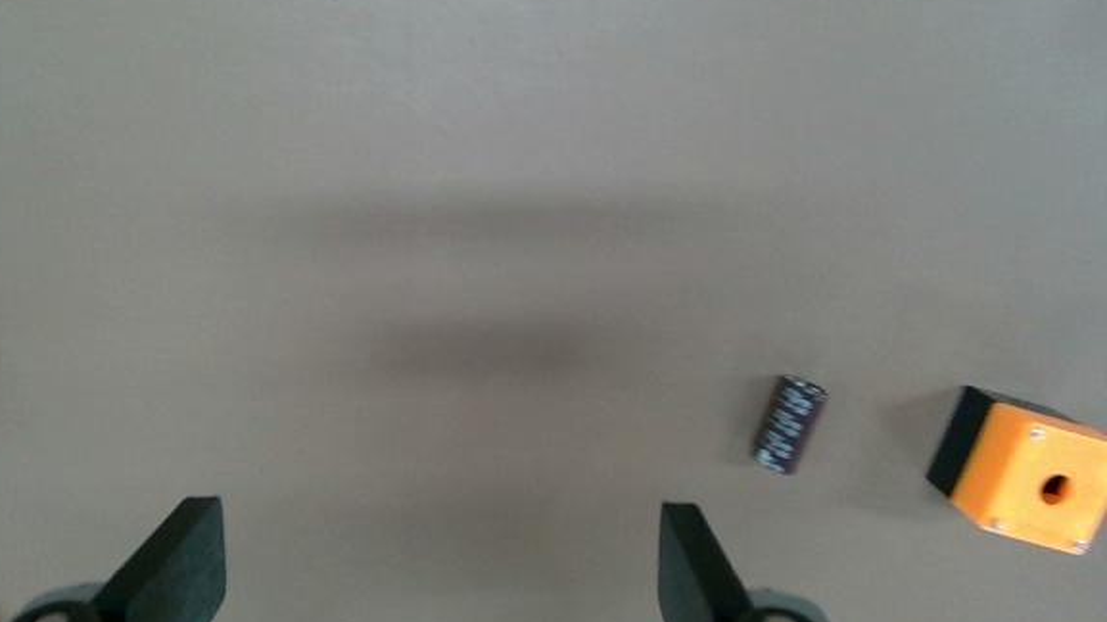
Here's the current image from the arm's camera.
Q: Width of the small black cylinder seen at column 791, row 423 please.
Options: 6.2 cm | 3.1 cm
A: 3.1 cm
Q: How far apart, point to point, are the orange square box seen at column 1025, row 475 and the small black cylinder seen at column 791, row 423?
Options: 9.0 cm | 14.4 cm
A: 14.4 cm
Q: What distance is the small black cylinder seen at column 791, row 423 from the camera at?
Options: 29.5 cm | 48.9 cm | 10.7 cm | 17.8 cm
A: 48.9 cm
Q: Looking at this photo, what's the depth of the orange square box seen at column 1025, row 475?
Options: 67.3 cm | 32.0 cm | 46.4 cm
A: 46.4 cm
